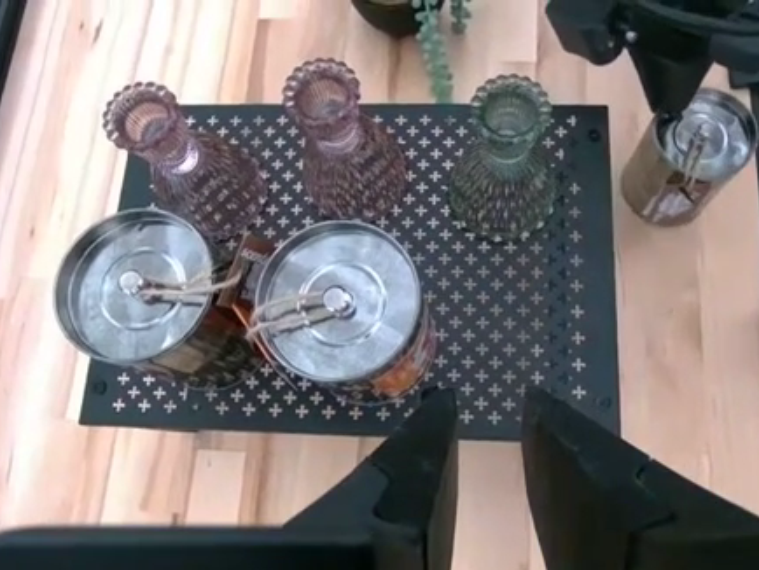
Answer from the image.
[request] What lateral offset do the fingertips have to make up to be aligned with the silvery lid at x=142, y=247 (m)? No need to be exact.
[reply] 0.15 meters left
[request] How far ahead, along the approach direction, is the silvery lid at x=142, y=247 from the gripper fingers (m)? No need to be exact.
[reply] 0.17 meters
